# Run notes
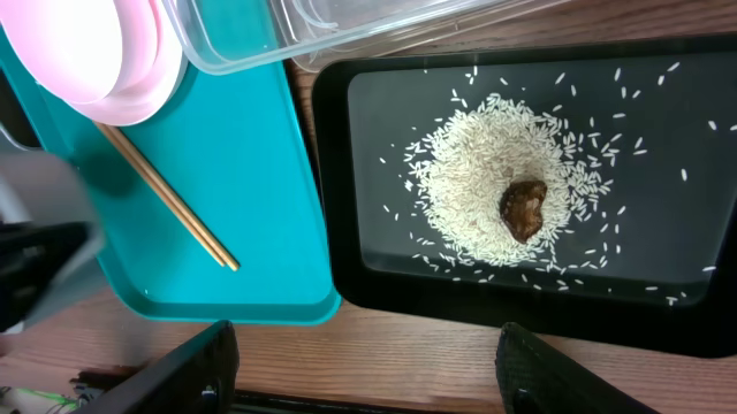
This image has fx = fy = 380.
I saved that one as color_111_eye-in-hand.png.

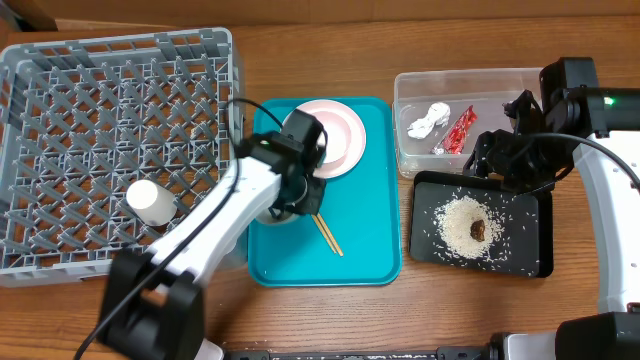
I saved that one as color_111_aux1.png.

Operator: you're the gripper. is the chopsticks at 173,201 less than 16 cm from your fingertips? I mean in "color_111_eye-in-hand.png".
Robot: no
